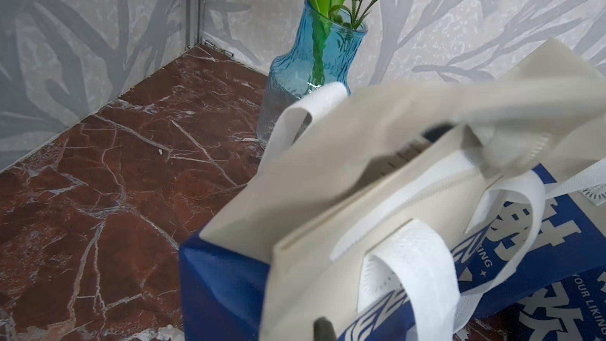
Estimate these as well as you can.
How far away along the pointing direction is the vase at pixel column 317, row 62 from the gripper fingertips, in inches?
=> 12.0 inches
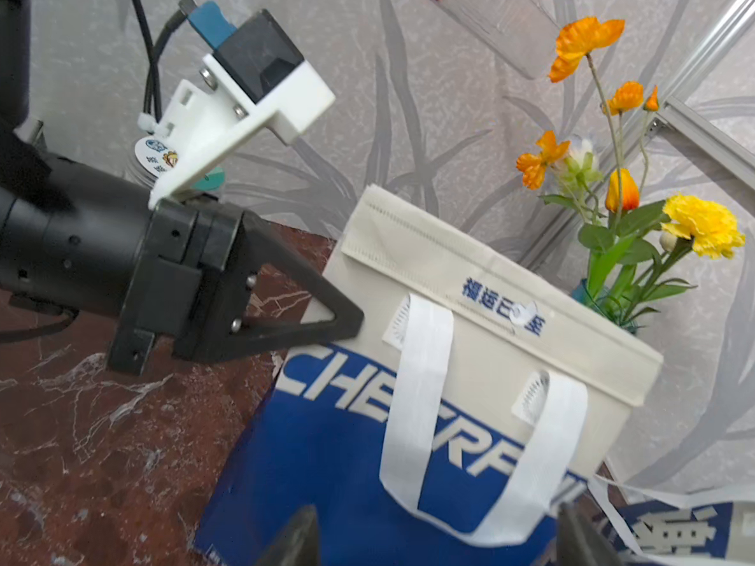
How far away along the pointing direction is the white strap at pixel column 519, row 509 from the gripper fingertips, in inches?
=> 4.2 inches
